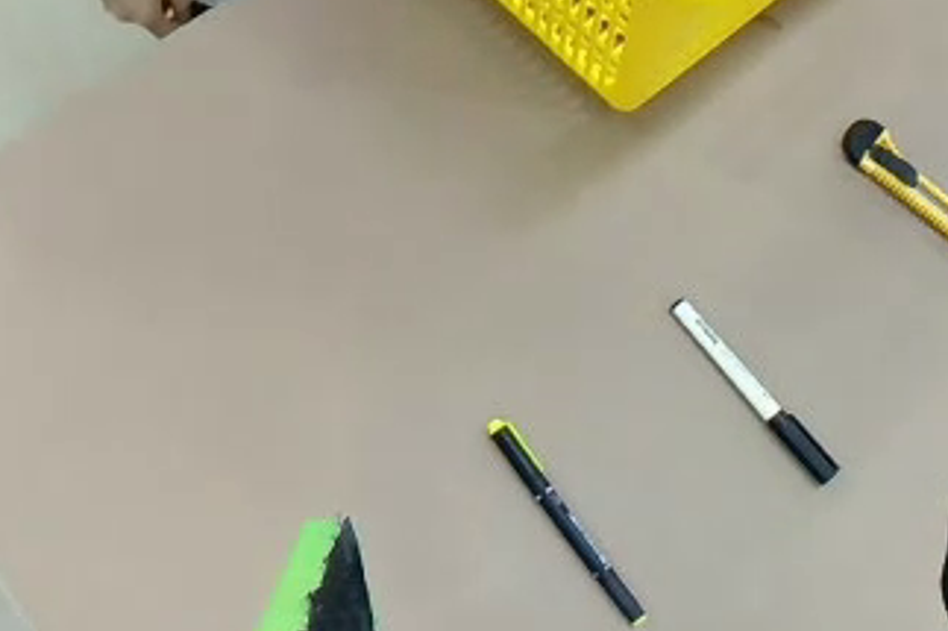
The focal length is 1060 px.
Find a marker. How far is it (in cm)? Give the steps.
Pixel: (773, 415)
Edges: (676, 303), (830, 476)
Span in pixels = √((830 − 676)² + (476 − 303)²) = 232 px
Actual span ≈ 13.5 cm
Depth = focal length × actual span / span in pixels = 1060 × 13.5 / 232 = 61.7 cm
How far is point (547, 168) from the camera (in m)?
0.65
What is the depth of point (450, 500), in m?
0.55
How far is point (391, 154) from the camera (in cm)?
63.5
